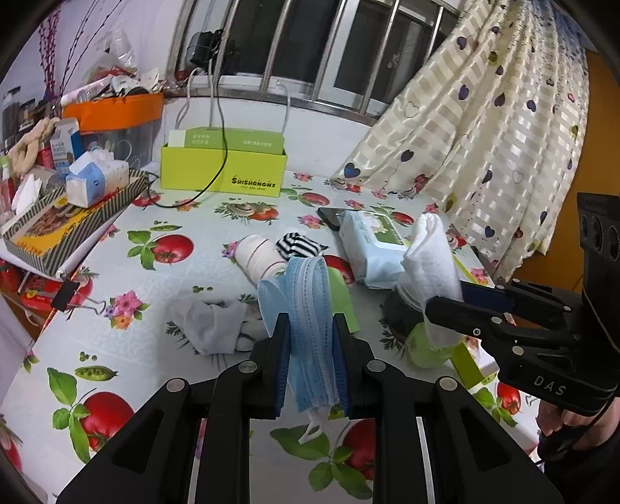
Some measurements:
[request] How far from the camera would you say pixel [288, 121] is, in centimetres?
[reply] From where the picture was taken, pixel [288, 121] is about 56.5 cm away.
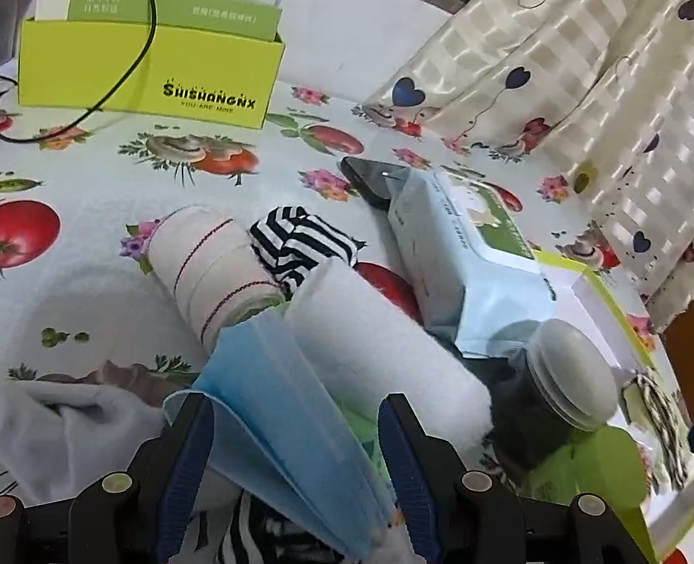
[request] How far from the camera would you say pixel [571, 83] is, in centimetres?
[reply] From where the picture was taken, pixel [571, 83] is about 50.6 cm away.
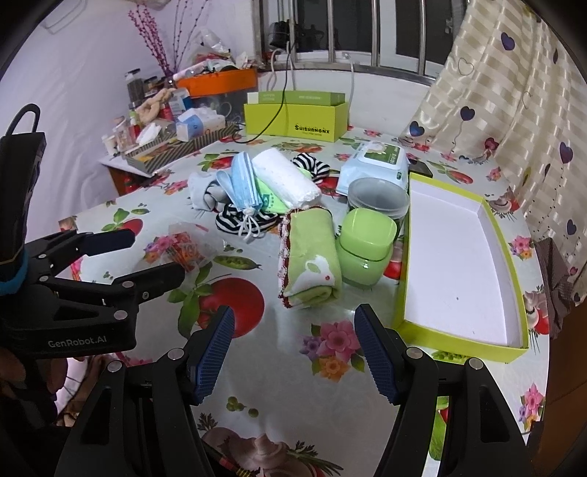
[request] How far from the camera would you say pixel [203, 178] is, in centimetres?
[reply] From where the picture was taken, pixel [203, 178] is about 29.2 cm away.
